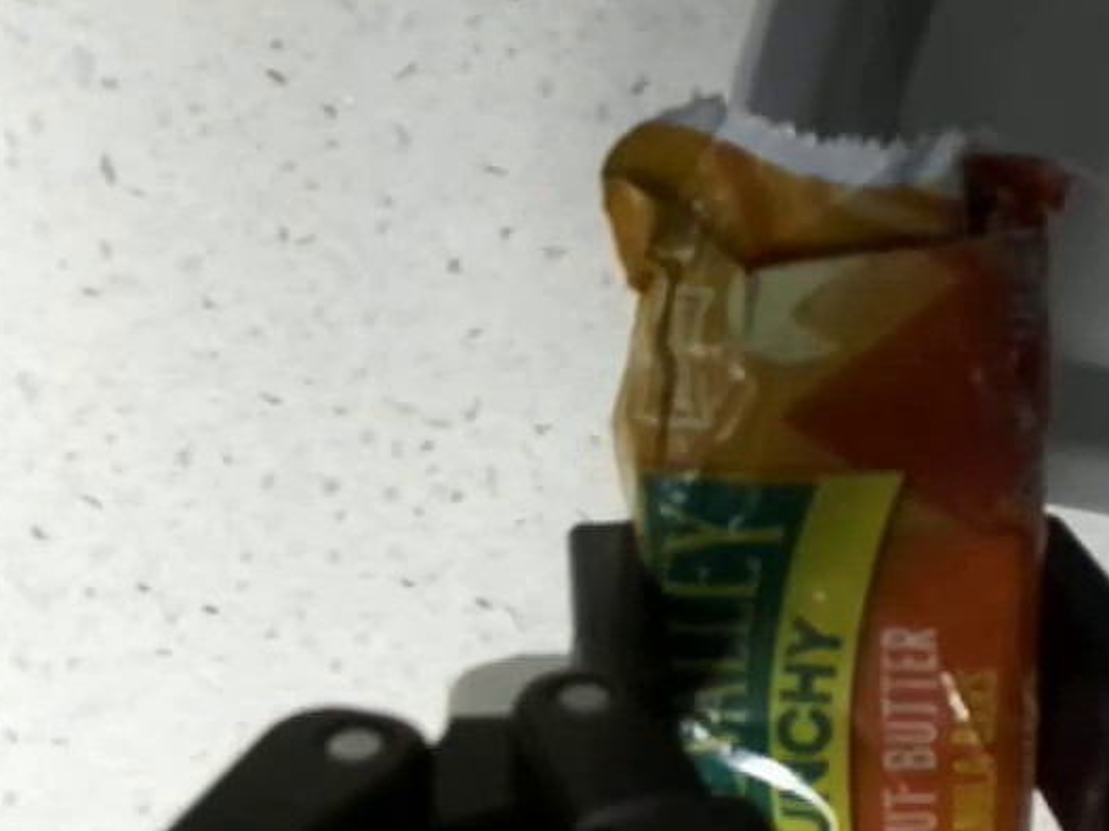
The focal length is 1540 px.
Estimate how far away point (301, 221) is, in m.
0.24
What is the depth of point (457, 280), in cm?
24.3
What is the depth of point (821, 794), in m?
0.15
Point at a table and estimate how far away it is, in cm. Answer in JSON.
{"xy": [190, 343], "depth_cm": 24.3}
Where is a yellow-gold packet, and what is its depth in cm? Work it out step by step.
Pixel: (800, 556)
Endpoints: (632, 518), (1037, 540)
Apparent span = sqrt((1037 - 632)^2 + (540 - 518)^2) = 406 px
True span ≈ 3.8 cm
Distance = focal length * true span / apparent span = 1540 * 3.8 / 406 = 14.4 cm
